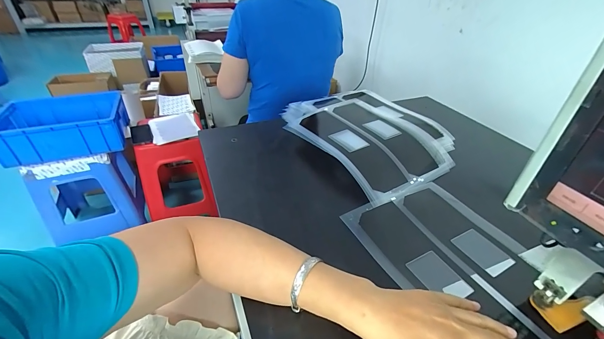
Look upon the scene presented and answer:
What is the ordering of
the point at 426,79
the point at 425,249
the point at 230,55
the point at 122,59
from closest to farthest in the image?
the point at 425,249 < the point at 230,55 < the point at 426,79 < the point at 122,59

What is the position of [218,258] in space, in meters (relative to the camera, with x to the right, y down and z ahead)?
(-0.093, 0.098, 0.312)

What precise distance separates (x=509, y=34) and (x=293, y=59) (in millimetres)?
842

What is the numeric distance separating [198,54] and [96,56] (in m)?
1.456

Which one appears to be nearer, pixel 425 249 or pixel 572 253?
pixel 572 253

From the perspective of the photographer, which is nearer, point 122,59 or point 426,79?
point 426,79

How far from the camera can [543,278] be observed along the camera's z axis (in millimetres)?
312

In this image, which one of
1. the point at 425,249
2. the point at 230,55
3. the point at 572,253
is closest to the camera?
the point at 572,253

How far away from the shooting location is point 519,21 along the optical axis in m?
1.023

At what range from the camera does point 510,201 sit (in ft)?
0.890

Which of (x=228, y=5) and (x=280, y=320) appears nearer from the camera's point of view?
(x=280, y=320)

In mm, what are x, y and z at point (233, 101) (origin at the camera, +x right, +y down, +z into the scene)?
(-316, -314, 1301)

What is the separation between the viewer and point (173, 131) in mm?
1237

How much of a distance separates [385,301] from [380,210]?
18.0cm

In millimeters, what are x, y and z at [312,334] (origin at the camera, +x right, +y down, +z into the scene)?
(11, 178, 305)

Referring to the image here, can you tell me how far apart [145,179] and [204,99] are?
474mm

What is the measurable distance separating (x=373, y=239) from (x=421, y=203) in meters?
0.129

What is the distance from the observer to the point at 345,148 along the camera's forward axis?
519 mm

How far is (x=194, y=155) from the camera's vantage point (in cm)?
115.8

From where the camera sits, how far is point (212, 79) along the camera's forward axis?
3.589ft

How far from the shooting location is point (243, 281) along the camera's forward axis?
1.008 feet

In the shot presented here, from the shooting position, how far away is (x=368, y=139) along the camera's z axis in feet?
1.796

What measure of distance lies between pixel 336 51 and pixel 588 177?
2.679 ft
